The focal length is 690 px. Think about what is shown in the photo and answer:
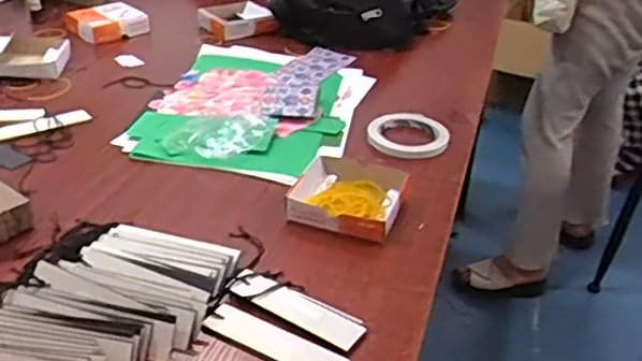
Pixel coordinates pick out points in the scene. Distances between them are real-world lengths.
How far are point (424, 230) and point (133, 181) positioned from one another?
0.34 metres

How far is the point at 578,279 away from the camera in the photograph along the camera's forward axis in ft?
6.25

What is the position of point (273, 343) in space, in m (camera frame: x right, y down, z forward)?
(-0.040, 0.136, 0.572)

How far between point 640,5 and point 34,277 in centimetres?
136.9

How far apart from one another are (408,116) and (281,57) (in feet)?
0.94

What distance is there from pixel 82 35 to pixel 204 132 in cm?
46.3

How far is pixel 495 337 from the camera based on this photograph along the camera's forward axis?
1667 mm

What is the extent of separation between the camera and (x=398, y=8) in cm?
120.2

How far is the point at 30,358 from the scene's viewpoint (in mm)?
518

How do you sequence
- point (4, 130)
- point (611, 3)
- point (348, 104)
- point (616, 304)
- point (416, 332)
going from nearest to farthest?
point (416, 332) → point (4, 130) → point (348, 104) → point (611, 3) → point (616, 304)

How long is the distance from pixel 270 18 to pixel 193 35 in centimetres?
14.5

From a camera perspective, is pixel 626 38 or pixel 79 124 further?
pixel 626 38

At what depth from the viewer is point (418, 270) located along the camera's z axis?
678 mm

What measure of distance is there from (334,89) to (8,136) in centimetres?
45.6

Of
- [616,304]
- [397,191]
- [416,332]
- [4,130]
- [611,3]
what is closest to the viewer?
[416,332]

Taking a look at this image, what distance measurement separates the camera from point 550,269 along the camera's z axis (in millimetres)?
1846

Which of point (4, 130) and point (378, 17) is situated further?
point (378, 17)

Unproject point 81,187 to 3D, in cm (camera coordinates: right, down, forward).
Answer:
(-27.0, 0.8, 77.1)

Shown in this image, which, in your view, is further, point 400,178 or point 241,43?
point 241,43

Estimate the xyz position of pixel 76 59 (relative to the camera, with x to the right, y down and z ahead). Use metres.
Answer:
(-0.394, -0.195, 1.107)

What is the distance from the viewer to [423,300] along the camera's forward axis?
2.077ft

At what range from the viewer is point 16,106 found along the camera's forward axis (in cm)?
96.2

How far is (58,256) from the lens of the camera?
0.62 metres
